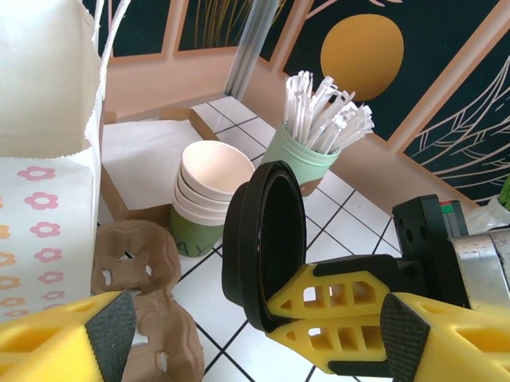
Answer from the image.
lateral correction for the brown moulded-pulp cup carrier at (136, 263): Left
